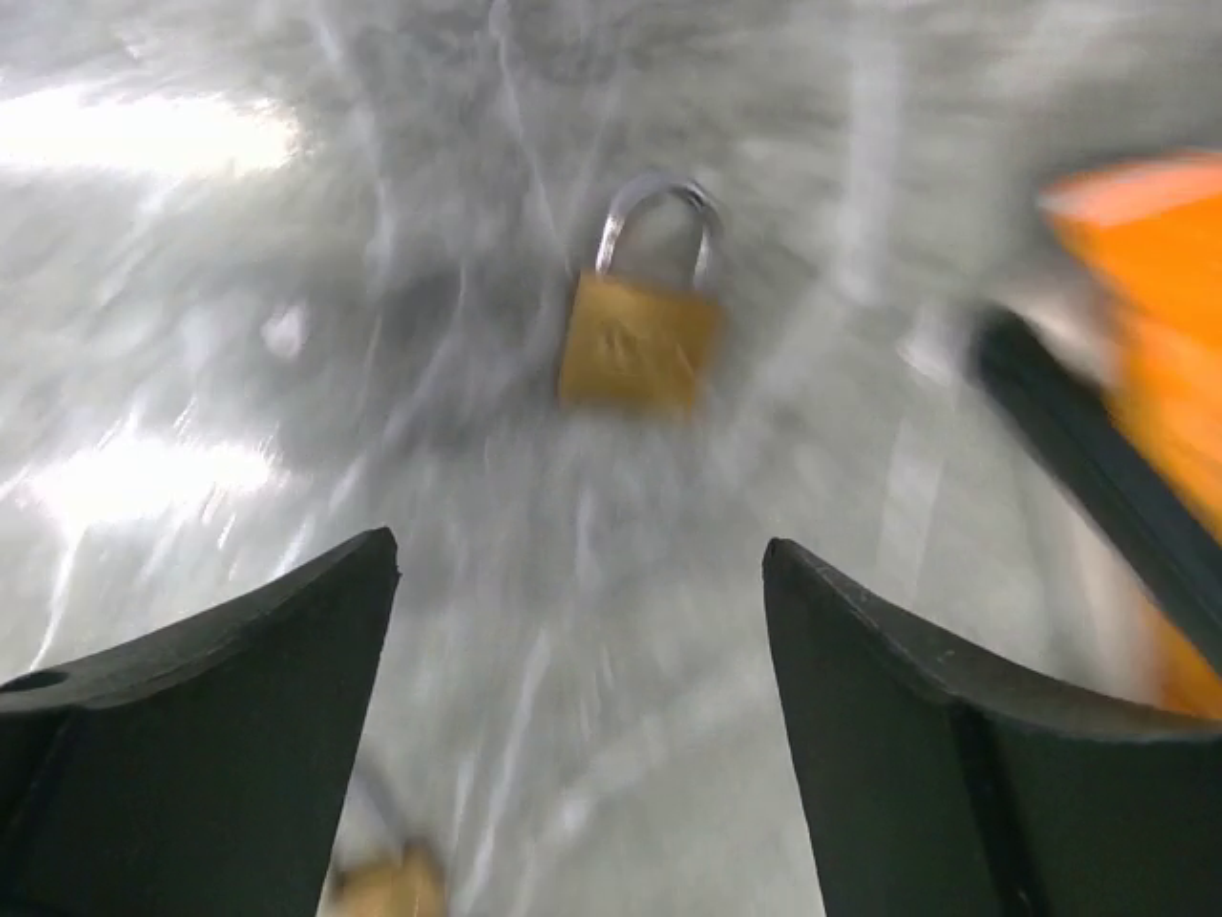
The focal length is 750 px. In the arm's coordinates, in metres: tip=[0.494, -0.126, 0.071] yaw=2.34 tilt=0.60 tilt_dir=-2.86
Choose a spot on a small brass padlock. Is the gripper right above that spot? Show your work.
Small brass padlock: at (638, 348)
Spot straight below the gripper: (525, 461)
Error right in the image ≈ 0.026 m
Error up in the image ≈ 0.032 m
Image right, in the arm's axes = (cos(yaw), sin(yaw)) = (cos(2.34), sin(2.34)) = (-0.696, 0.718)
Image up, in the arm's axes = (-sin(yaw), cos(yaw)) = (-0.718, -0.696)
Move = error right · image right + error up · image up = 0.026 · (-0.696, 0.718) + 0.032 · (-0.718, -0.696) = (-0.041, -0.004) m
Goal = tip + move = (0.494, -0.126) + (-0.041, -0.004) = (0.453, -0.130) m
Distance to move = √((-0.041)² + (-0.004)²) = 0.041 m
Lined up (within 0.02 m)? 0.041 ≥ 0.02, so no
